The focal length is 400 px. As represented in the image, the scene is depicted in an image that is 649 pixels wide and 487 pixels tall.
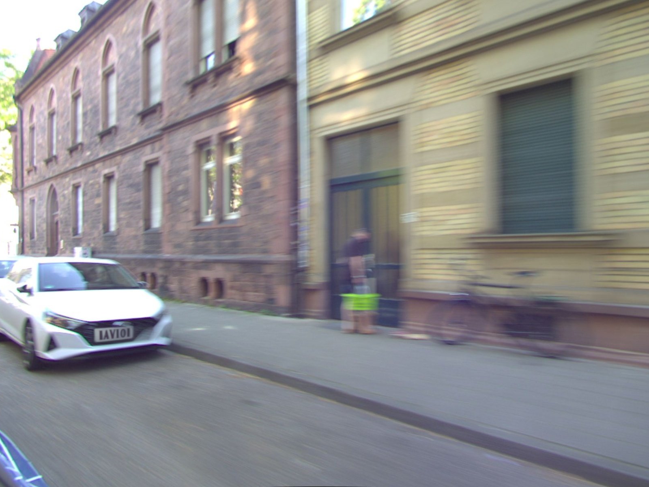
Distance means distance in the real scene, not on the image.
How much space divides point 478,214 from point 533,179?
82cm

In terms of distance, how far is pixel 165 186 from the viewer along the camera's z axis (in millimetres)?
11141

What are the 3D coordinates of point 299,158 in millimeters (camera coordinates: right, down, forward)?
(-515, -1643, 8062)

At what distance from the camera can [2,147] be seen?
3102 cm

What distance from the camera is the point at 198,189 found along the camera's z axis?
10.3 metres

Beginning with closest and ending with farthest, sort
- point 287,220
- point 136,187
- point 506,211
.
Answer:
point 506,211, point 287,220, point 136,187

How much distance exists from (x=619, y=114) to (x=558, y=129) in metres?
0.64

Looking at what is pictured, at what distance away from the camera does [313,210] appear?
7.77 metres

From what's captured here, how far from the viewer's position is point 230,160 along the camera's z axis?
956cm

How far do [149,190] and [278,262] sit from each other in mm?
6799

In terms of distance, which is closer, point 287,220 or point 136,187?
point 287,220

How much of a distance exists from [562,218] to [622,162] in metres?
0.87

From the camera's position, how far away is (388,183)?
690 centimetres

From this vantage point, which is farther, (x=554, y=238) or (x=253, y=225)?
(x=253, y=225)

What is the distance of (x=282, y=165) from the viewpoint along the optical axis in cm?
802

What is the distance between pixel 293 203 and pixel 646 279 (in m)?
5.55

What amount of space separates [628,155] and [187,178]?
29.8 feet

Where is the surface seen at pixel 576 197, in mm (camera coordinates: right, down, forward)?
(3133, -550, 5056)

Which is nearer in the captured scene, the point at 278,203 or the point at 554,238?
the point at 554,238

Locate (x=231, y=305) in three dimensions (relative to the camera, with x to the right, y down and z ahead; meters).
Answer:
(-2.08, 1.34, 8.97)

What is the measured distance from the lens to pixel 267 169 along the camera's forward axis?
841cm

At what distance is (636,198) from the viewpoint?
4569 mm

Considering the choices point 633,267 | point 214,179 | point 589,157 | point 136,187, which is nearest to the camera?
point 633,267
